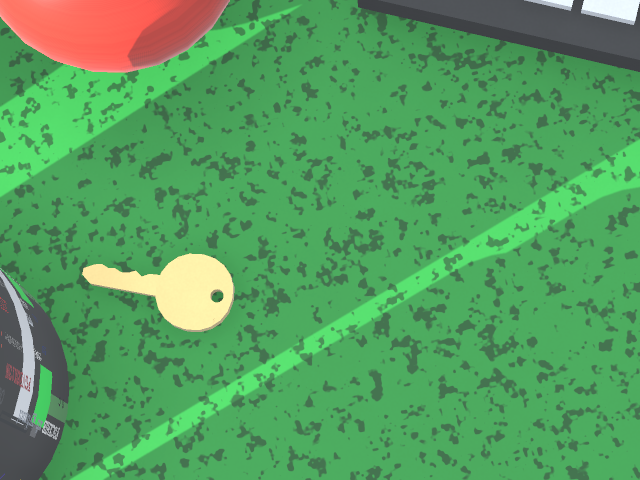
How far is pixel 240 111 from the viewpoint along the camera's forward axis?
0.503 metres

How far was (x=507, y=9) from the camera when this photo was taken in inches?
19.30

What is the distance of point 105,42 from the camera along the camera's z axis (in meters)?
0.458

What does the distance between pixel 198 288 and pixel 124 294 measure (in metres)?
0.023

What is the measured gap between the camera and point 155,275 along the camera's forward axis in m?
0.489

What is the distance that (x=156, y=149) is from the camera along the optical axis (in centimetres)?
50.2

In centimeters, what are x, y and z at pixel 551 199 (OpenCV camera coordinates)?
(6.9, -1.2, 49.0)

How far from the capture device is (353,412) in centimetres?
47.9

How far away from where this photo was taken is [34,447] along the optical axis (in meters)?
0.453

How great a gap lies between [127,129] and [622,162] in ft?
0.494

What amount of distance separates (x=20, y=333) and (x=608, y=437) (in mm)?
171

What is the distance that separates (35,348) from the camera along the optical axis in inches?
17.38

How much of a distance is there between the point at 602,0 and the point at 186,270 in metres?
0.147

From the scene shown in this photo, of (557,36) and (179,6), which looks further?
(557,36)

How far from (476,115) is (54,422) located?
6.11 inches

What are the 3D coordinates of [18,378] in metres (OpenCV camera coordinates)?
(-0.077, 0.036, 0.421)

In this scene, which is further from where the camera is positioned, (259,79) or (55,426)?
(259,79)

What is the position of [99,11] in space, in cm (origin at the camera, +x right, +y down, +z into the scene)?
(-6.0, -6.3, 45.0)

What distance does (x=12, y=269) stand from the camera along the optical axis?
0.496 metres

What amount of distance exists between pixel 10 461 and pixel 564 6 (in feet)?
0.680

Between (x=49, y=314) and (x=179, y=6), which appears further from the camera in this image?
(x=49, y=314)
